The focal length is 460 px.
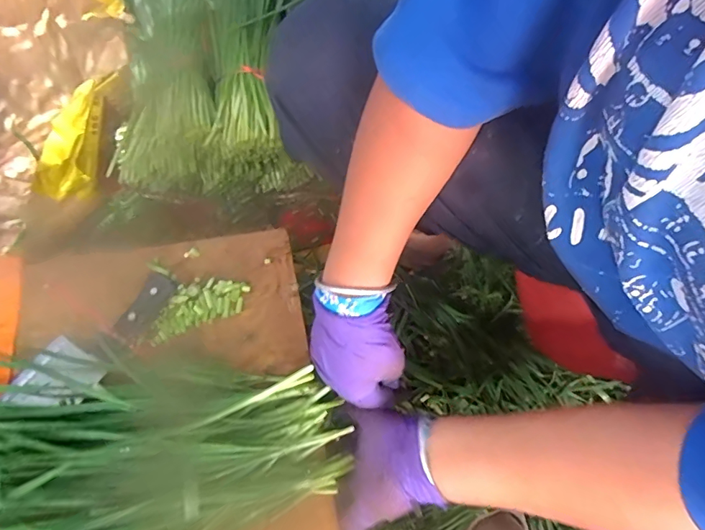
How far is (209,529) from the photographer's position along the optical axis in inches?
15.37

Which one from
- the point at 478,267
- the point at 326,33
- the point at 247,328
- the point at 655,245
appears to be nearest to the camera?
the point at 655,245

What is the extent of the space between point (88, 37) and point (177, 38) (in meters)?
0.284

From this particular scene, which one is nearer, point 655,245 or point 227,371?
point 655,245

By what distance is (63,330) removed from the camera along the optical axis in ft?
1.609

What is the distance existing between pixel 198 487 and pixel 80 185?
1.915 feet

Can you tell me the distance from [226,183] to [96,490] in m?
0.446

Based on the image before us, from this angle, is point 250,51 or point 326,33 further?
point 250,51

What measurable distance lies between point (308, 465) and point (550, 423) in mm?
212

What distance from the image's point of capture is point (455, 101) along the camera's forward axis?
0.299m

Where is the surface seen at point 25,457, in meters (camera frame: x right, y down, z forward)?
(-0.284, 0.167, 0.400)

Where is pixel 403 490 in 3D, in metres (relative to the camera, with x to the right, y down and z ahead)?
(0.041, 0.179, 0.365)

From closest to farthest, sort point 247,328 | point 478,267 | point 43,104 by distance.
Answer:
point 247,328 → point 478,267 → point 43,104

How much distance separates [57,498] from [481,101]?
458 millimetres

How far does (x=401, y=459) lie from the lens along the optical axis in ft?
1.209

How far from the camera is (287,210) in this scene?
2.760ft

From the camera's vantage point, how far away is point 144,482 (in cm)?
39.0

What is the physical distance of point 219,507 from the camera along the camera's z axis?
15.48 inches

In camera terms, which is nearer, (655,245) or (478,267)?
(655,245)

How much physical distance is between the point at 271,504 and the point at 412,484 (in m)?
0.131

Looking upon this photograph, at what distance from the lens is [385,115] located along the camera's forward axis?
0.342m

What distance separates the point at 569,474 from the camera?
0.973 ft

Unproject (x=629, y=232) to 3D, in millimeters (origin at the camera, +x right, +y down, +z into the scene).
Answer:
(142, -17, 235)
